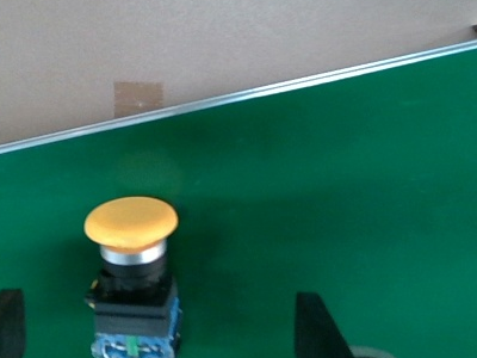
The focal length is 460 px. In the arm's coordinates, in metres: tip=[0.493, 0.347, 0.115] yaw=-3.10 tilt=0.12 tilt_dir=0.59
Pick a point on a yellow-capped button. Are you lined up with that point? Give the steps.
Yellow-capped button: pixel (127, 224)
Where the gripper would land: (181, 247)
Error right in the image ≈ -0.018 m
Error up in the image ≈ 0.020 m
Image right, in the arm's axes = (cos(yaw), sin(yaw)) = (cos(-3.10), sin(-3.10)) = (-0.999, -0.042)
Image up, in the arm's axes = (-sin(yaw), cos(yaw)) = (0.042, -0.999)
Move = error right * image right + error up * image up = -0.018 * (-0.999, -0.042) + 0.020 * (0.042, -0.999) = (0.019, -0.019) m
Goal = tip + move = (0.493, 0.347) + (0.019, -0.019) = (0.512, 0.328) m
Distance to move = sqrt(0.019^2 + (-0.019)^2) = 0.027 m
Lined up (within 0.02 m)? 0.027 >= 0.02, so no
